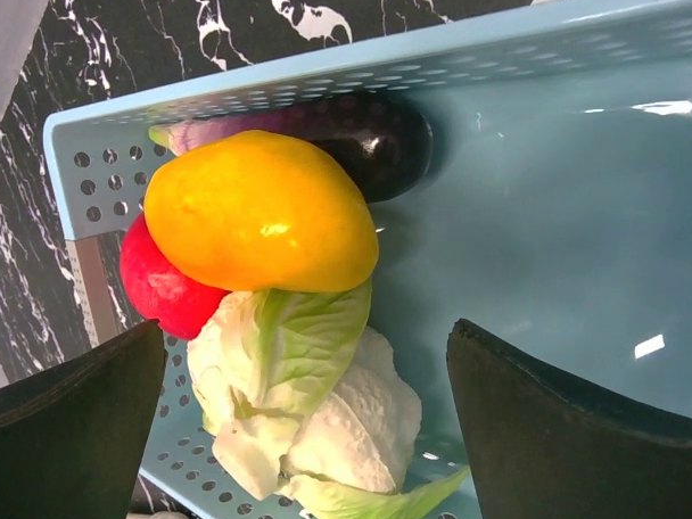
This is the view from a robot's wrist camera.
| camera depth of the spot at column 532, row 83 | 7.0 in |
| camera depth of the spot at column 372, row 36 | 8.4 in |
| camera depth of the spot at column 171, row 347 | 12.3 in |
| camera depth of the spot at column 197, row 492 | 10.1 in |
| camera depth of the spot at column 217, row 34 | 10.6 in |
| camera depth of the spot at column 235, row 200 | 6.1 in |
